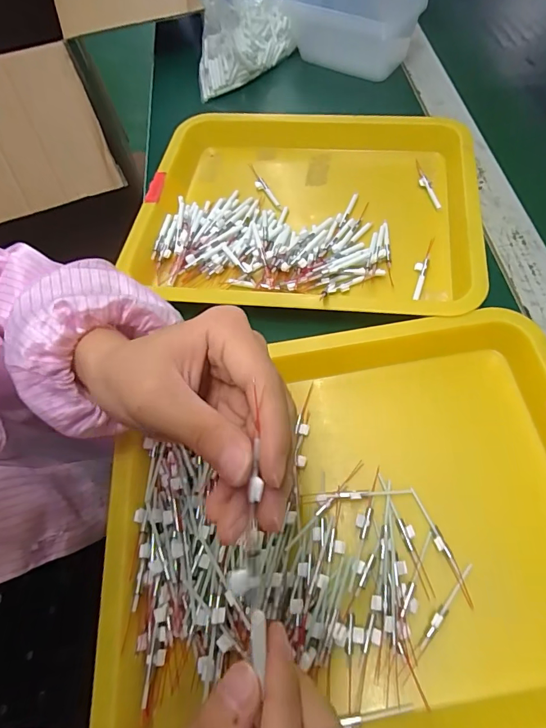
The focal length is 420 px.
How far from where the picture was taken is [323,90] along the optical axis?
1.814 feet

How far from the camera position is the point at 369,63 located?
1.706 ft

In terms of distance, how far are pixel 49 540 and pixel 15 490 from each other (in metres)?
0.046

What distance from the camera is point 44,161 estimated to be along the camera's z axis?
582 mm

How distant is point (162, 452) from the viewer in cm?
33.1

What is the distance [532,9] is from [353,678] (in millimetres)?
1060

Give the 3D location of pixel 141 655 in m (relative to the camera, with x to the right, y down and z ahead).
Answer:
(-0.075, 0.172, 0.282)

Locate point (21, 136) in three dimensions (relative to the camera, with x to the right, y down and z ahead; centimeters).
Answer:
(-32.3, -30.4, 57.3)

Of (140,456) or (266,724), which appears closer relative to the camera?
(266,724)

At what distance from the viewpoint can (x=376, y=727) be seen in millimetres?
251

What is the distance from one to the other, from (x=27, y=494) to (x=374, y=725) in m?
0.246

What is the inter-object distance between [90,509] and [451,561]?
267mm

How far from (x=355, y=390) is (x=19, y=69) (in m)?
0.602

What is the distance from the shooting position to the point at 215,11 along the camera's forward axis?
0.512m

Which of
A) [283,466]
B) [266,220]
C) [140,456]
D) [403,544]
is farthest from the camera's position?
[266,220]

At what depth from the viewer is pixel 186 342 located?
193mm

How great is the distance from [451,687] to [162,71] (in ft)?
2.606

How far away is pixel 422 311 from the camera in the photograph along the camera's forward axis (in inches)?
13.09

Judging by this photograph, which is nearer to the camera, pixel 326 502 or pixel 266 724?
pixel 266 724

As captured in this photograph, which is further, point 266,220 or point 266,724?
point 266,220

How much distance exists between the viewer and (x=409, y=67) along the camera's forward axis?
528 millimetres

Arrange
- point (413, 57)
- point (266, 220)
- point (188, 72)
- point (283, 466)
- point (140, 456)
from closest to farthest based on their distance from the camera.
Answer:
1. point (283, 466)
2. point (140, 456)
3. point (266, 220)
4. point (413, 57)
5. point (188, 72)

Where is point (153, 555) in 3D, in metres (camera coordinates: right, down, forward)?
(-0.072, 0.119, 0.293)
